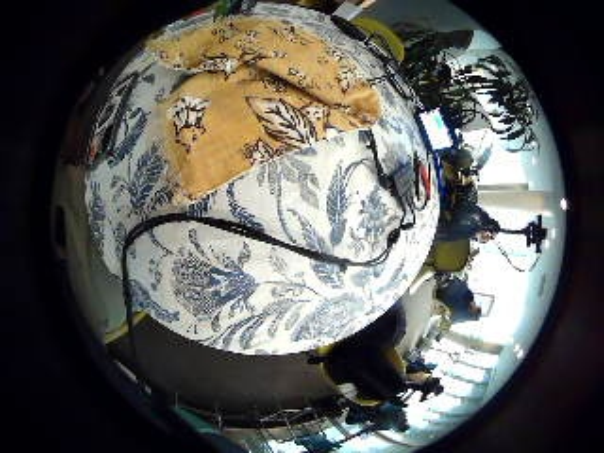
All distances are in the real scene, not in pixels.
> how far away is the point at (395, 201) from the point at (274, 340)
0.283 m
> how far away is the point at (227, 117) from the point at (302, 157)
0.086 m
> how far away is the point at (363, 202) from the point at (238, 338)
0.234 m
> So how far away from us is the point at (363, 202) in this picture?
0.190 m
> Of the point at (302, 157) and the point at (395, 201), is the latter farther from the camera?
yes
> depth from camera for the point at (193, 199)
0.095 m
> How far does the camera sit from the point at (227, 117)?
0.098 m
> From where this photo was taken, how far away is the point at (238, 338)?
0.120 m
